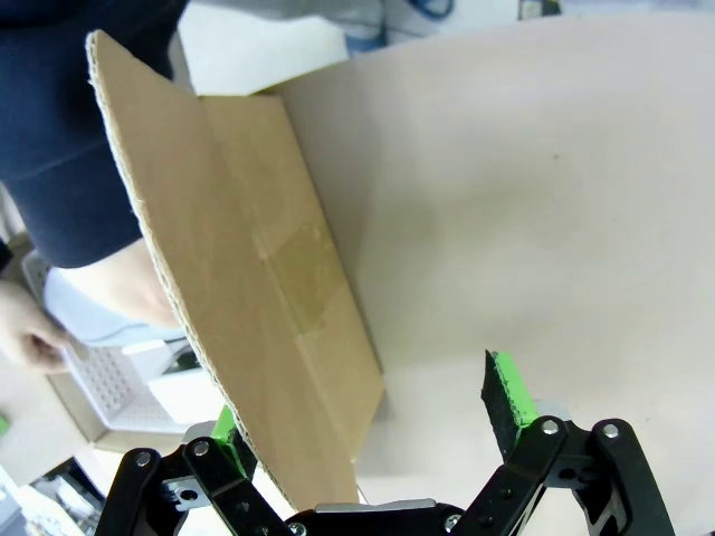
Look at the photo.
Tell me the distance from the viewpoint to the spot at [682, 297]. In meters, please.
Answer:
About 0.248 meters.
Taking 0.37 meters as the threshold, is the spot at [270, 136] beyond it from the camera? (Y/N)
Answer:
N
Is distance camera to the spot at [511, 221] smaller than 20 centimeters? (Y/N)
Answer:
N
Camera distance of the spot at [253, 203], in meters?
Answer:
Roughly 0.217 meters from the viewpoint.
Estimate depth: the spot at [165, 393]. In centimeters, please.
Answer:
Maybe 30.3 centimeters.
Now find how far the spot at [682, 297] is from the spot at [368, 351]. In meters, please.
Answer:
roughly 0.262 meters
